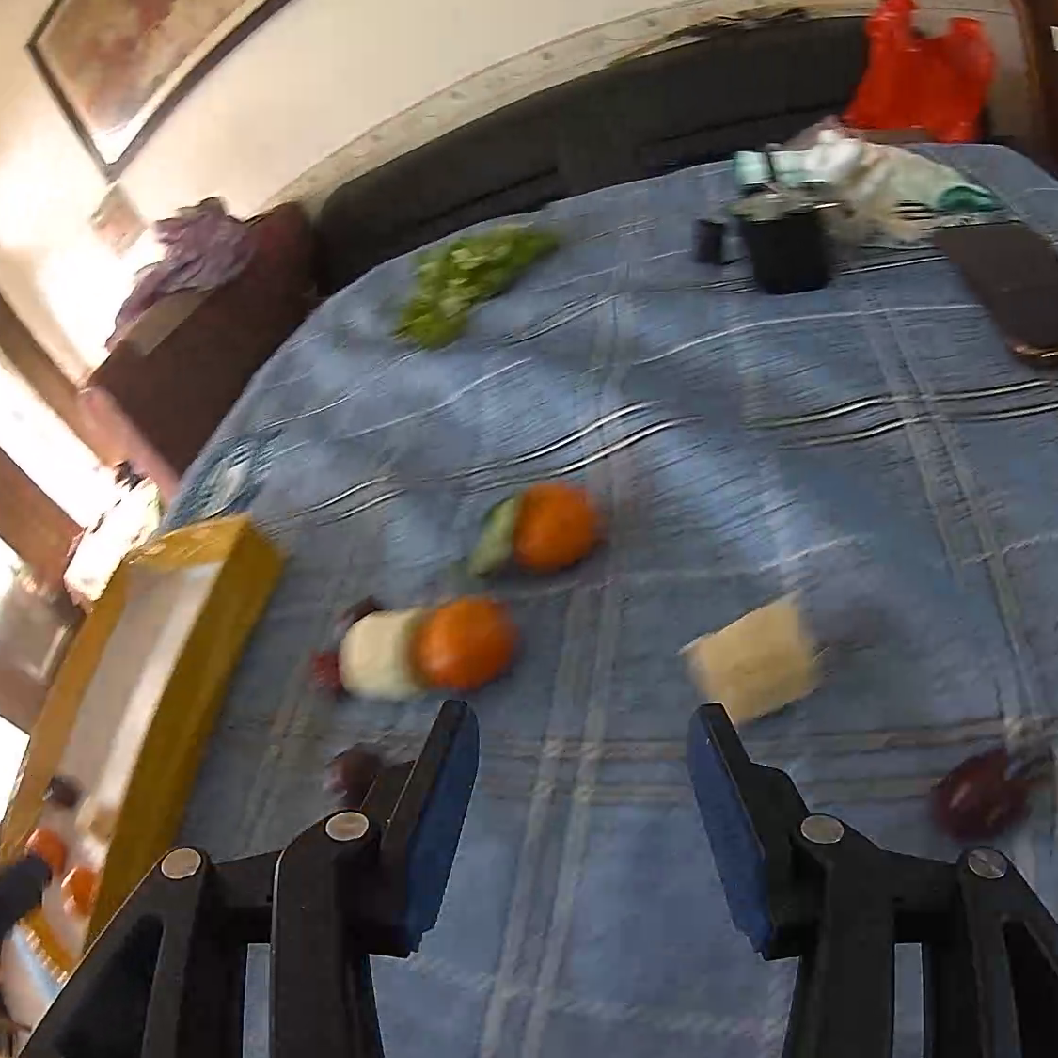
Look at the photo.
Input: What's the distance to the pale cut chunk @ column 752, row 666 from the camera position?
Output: 0.161m
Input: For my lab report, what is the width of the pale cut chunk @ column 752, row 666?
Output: 0.037m
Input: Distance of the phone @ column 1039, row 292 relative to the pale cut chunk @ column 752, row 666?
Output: 0.267m
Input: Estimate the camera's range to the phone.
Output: 0.208m
